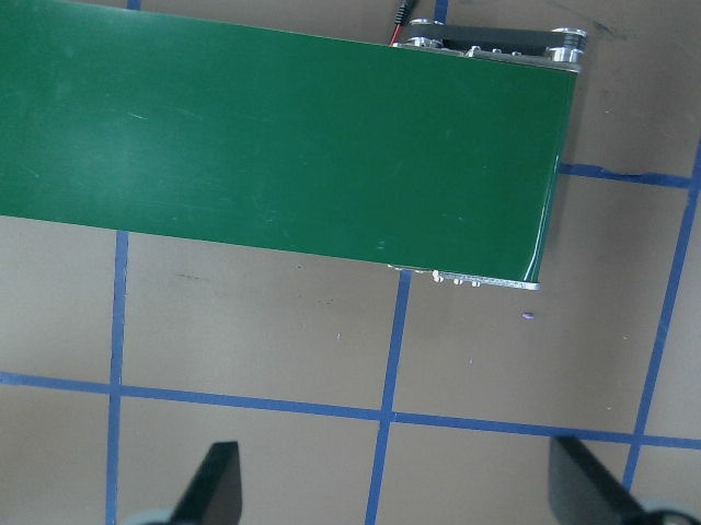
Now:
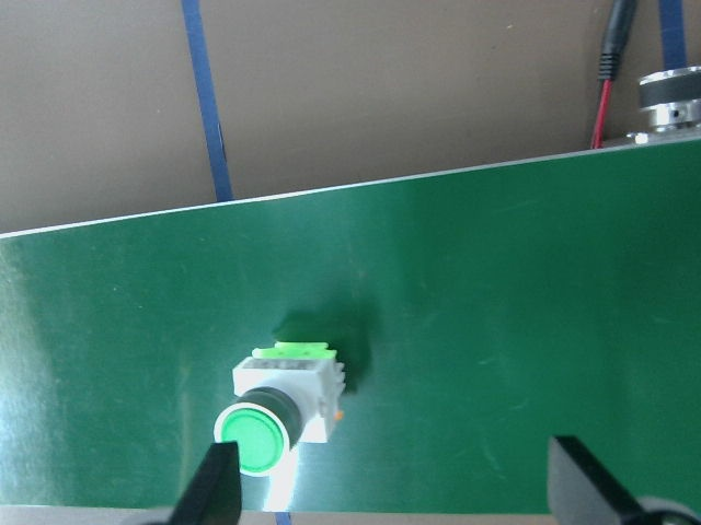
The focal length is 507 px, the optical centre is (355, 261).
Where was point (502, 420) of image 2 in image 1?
[288, 193]
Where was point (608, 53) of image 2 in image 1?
[403, 7]
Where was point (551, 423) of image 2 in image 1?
[315, 200]
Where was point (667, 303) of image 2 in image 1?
[389, 141]
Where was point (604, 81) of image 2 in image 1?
[397, 24]
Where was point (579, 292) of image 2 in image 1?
[346, 124]
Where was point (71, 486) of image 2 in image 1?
out of view
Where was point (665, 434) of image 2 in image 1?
[374, 216]
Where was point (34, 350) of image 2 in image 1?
out of view
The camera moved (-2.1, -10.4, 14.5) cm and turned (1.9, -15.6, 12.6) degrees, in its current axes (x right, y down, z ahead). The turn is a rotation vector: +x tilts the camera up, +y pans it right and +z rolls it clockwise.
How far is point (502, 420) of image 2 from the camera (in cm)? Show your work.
Match in image 1: (288, 193)
Lens distortion: small
Without the rotation = (288, 193) rotated by (-1.9, 15.6, -12.6) degrees = (414, 211)
Disparity in y = 211 - 420 = -209 px
Pixels from centre = 211 - 261 = -50 px
Depth = (focal length * move down - pixels from centre * move ahead) / disparity = (507 * (-10.4) - (-50) * 14.5) / (-209) = (-5272.8 - (-725)) / (-209) = -4547.8 / (-209) = 21.8 cm
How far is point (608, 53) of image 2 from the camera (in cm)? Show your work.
Match in image 1: (403, 7)
Lens distortion: small
Without the rotation = (403, 7) rotated by (-1.9, 15.6, -12.6) degrees = (488, -4)
Disparity in x = 488 - 608 = -120 px
Pixels from centre = 488 - 355 = 133 px
Depth = (focal length * move right - pixels from centre * move ahead) / disparity = (507 * (-2.1) - 133 * 14.5) / (-120) = (-1064.7 - 1928.5) / (-120) = -2993.2 / (-120) = 24.9 cm
